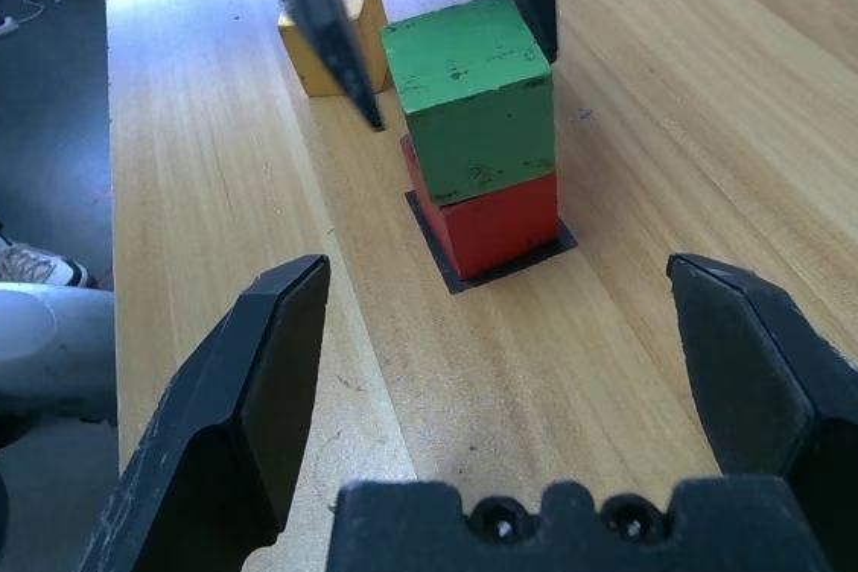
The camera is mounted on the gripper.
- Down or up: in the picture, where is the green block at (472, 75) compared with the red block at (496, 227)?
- up
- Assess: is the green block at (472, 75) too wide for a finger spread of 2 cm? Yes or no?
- yes
